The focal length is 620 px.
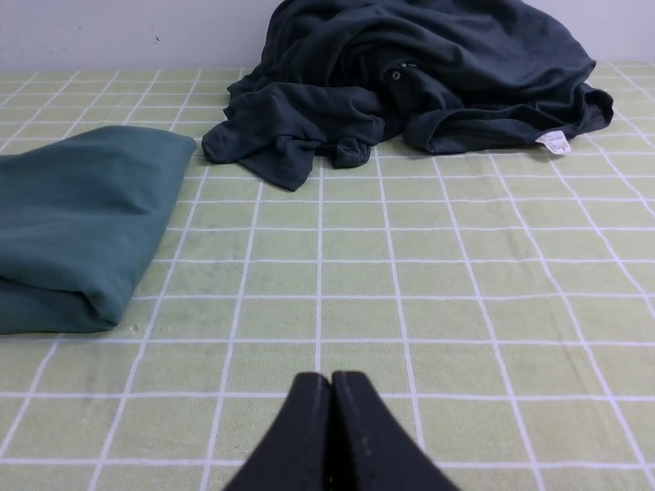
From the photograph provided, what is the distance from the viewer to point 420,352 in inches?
13.16

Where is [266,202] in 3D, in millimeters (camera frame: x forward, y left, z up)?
(466, 46, 33)

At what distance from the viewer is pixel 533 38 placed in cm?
56.6

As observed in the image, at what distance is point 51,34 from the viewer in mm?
712

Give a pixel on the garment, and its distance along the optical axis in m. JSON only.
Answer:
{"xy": [406, 82], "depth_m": 0.518}

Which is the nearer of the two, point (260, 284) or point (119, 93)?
point (260, 284)

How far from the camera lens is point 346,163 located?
1.653 feet

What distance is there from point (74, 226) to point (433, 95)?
298mm

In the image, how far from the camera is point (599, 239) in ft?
1.387

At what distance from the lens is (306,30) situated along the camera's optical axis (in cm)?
54.7

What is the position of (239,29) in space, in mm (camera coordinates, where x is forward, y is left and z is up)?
(710, 100, 246)

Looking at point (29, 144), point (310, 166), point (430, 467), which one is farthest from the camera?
point (29, 144)

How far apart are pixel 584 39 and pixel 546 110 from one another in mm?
222

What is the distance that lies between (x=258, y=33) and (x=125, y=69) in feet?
0.531

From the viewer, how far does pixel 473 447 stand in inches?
11.18

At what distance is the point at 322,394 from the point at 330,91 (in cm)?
44.1

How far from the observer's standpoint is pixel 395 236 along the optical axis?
426mm

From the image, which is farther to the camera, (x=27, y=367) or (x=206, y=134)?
(x=206, y=134)
